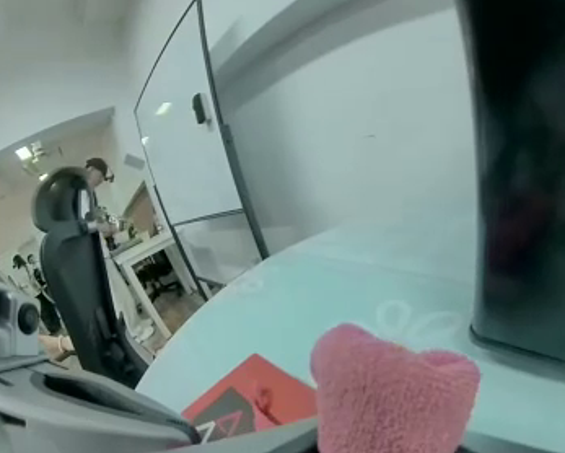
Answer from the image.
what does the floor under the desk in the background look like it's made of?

it looks like wood or a wood-style laminate.

Is the spot at (163, 308) or the spot at (461, 320) the nearer one?

Looks like the spot at (461, 320).

Need depth of the spot at (394, 406) from the camera.

That's 44 millimeters.

Estimate how far from the lens the spot at (329, 426) is.

About 52 millimeters.

Please compute the straight-line distance between the spot at (458, 87) and the spot at (329, 426).

Straight line: 802 millimeters.

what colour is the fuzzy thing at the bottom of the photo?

it's pink.

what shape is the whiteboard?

rectangular

